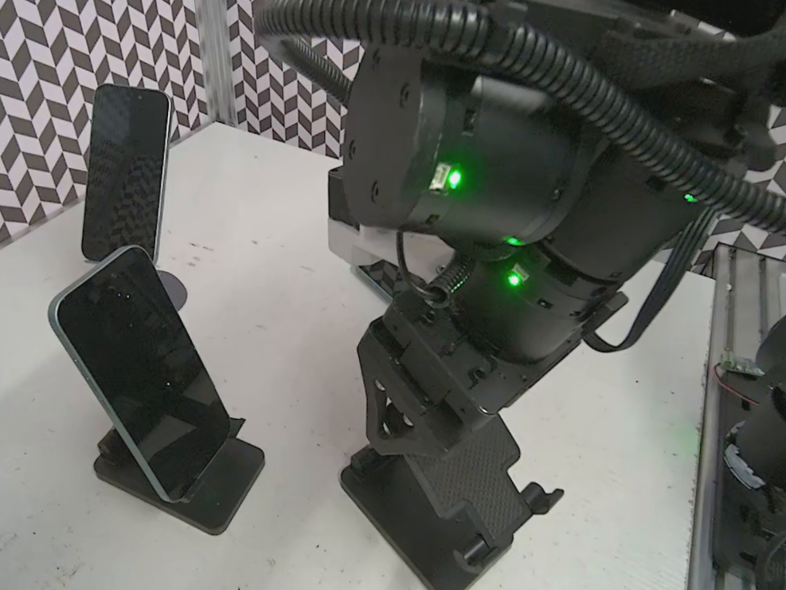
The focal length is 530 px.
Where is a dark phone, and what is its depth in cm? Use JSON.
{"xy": [133, 115], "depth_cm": 46.8}
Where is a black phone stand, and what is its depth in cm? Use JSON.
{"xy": [213, 500], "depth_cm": 38.6}
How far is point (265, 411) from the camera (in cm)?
45.1
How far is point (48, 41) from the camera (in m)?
0.60
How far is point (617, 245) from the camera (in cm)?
18.2
